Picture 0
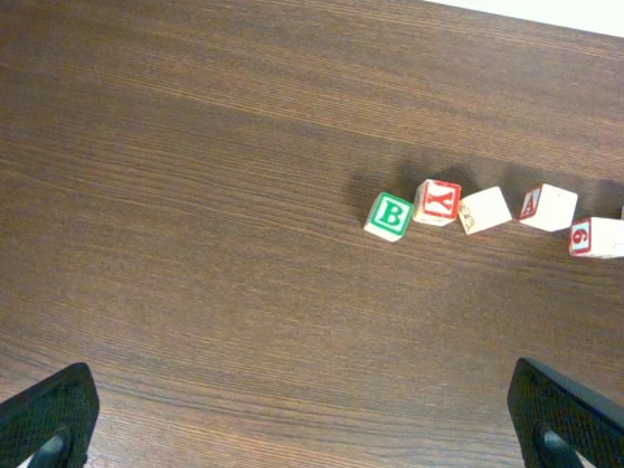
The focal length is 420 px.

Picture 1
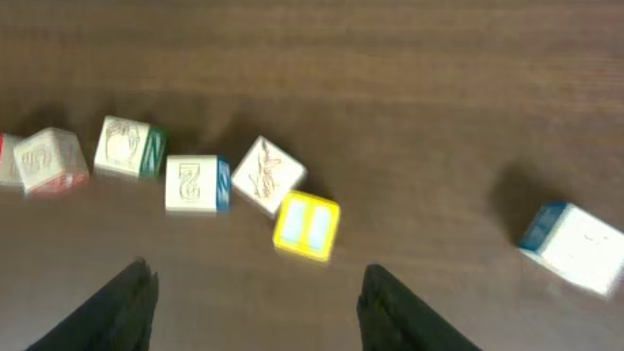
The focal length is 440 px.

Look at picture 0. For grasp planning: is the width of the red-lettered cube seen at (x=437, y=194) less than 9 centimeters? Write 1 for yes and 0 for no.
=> 1
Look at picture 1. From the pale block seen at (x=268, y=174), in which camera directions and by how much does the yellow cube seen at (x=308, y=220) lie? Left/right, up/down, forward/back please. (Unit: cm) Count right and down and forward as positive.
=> 2.0, 2.3, -0.9
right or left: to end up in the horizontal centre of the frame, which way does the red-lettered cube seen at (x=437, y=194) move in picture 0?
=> left
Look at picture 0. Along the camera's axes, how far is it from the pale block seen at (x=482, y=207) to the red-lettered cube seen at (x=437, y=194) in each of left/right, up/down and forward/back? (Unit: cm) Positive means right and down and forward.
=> -3.8, -1.1, 0.0
